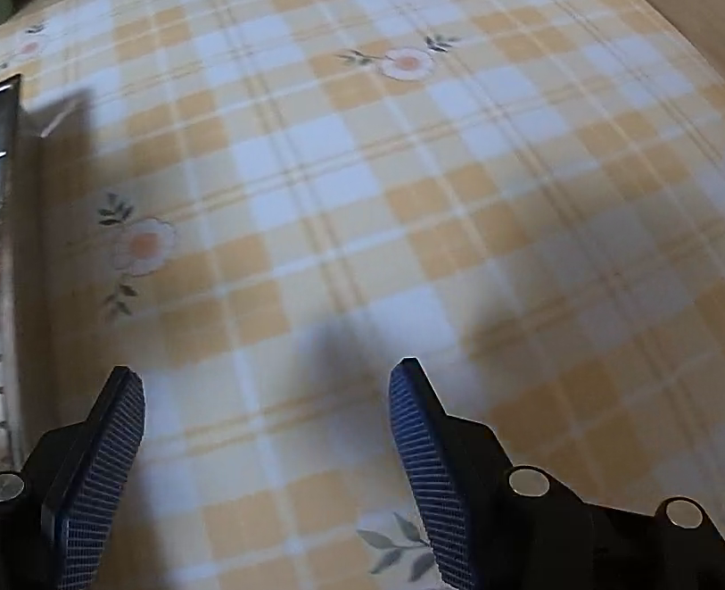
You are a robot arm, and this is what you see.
<question>From the camera's viewpoint, is the surface at (349, 485) closer in than the surface at (510, 76)?
1. Yes 2. No</question>
<answer>1</answer>
<question>How far apart, point to point, are the surface at (510, 76) and the surface at (308, 97)?
1. 110 millimeters 2. 72 millimeters 3. 47 millimeters 4. 31 millimeters</question>
<answer>1</answer>
<question>From the camera, how far is the surface at (316, 569)?
1. 165 millimeters 2. 109 millimeters 3. 250 millimeters</question>
<answer>1</answer>
<question>camera to the surface at (21, 567) distance pls
1. 40 millimeters 2. 119 millimeters 3. 58 millimeters 4. 83 millimeters</question>
<answer>3</answer>
